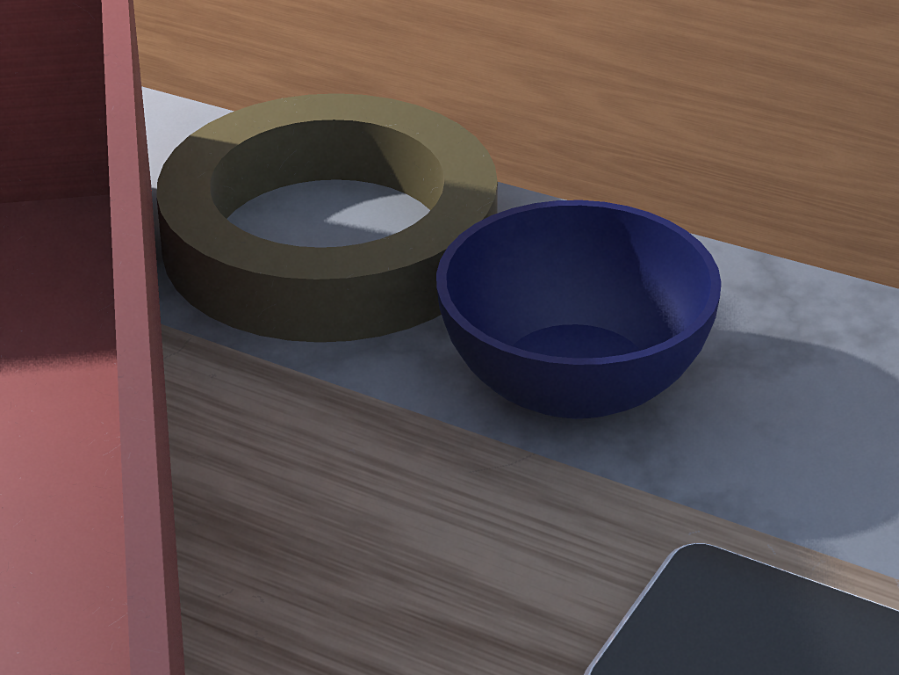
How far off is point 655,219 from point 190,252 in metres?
0.145

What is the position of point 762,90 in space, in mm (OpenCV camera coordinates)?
(131, -103, 981)

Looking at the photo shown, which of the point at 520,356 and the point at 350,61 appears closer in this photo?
the point at 520,356

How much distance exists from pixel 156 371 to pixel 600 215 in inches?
7.35

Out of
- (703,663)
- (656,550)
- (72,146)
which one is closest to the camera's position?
(703,663)

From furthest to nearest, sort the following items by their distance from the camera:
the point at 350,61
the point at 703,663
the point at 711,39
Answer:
the point at 350,61, the point at 711,39, the point at 703,663

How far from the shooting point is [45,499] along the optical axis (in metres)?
0.667

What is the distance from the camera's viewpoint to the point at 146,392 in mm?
516

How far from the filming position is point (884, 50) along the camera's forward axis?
0.944 metres

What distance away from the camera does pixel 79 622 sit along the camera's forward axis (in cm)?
62.7

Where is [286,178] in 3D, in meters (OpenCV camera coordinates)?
(-0.056, -0.054, 0.802)

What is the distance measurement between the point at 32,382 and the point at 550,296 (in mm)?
162

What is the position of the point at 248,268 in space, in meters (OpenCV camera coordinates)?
(-0.062, -0.021, 0.722)

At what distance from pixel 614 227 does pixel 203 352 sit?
133mm

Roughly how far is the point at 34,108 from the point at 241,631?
0.224m

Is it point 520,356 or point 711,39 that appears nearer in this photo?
point 520,356

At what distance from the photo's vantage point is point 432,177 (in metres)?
0.781

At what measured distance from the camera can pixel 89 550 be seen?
2.132 feet

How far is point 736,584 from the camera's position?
63.0 centimetres

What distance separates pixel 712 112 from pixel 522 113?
0.092 m

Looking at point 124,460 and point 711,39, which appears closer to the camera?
point 124,460

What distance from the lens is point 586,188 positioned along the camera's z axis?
41.43 inches

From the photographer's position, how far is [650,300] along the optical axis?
2.377ft
